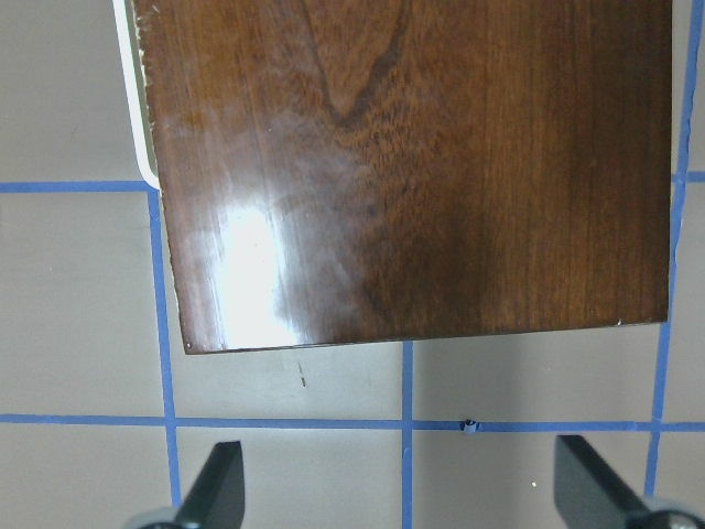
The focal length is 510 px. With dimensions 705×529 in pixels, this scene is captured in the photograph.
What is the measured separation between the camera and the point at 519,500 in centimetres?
51.7

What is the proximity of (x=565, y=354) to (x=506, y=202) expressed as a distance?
0.930ft

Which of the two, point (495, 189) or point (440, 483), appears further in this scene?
point (440, 483)

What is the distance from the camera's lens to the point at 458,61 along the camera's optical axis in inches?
9.81

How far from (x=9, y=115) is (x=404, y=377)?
1.479 ft

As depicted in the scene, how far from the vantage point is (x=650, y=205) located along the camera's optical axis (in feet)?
0.84

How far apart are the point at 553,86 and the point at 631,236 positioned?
85mm

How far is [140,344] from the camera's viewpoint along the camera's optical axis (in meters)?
0.51

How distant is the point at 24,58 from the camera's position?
0.47 m

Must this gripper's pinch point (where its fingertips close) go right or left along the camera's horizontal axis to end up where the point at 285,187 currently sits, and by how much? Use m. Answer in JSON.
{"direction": "left", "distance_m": 0.049}

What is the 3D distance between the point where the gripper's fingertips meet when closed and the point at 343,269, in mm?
125

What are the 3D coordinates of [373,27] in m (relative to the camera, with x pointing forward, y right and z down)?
(0.249, 0.009, -0.117)

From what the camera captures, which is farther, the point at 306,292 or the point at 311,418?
the point at 311,418

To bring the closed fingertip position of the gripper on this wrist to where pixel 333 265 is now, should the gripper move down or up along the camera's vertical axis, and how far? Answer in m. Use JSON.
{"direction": "up", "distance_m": 0.058}

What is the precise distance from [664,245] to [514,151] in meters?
0.09

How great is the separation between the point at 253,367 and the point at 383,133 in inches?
12.66

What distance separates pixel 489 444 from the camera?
1.666ft

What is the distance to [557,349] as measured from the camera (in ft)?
1.60

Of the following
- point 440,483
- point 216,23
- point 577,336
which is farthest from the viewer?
point 440,483

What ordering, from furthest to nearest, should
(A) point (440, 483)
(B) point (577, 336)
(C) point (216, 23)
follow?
(A) point (440, 483), (B) point (577, 336), (C) point (216, 23)

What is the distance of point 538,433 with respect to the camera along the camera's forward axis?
503 millimetres

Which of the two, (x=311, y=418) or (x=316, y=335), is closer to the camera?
(x=316, y=335)

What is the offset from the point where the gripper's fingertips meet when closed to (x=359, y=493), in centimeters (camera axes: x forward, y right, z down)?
(36.4, -0.8, 17.5)

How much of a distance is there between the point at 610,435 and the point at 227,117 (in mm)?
463

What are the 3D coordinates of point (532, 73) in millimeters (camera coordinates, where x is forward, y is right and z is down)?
(248, 86, -94)

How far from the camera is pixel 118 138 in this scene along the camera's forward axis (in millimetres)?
475

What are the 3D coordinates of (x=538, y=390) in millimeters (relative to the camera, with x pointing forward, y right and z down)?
(495, 177, 120)
